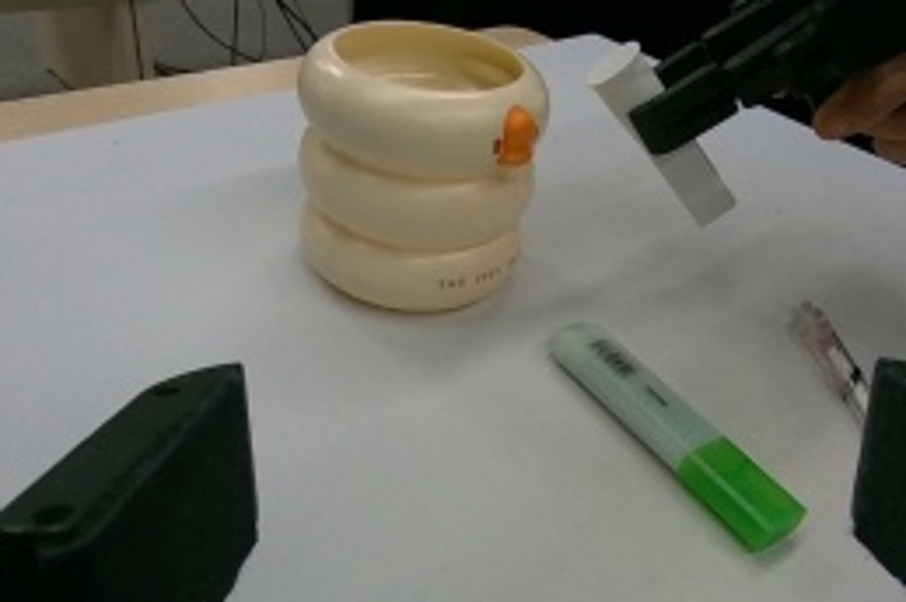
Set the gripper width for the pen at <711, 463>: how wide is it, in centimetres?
2.2 cm
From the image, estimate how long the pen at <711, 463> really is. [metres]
0.117 m
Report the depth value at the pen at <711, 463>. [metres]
0.270 m
